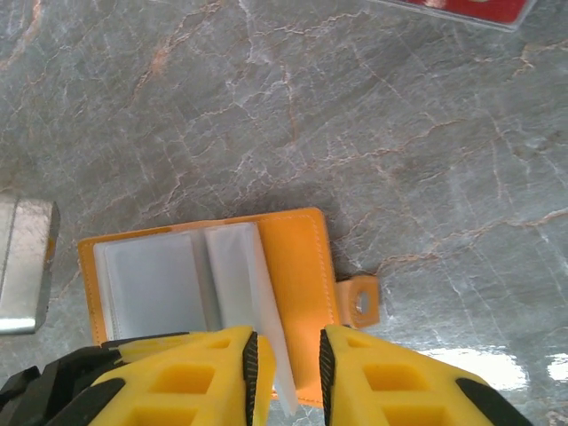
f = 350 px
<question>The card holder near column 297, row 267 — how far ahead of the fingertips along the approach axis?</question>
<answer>The card holder near column 297, row 267: 0.084 m.</answer>
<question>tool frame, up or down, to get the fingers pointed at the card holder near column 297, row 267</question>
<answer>Go down.</answer>
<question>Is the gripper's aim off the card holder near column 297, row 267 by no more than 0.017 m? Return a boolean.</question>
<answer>False</answer>
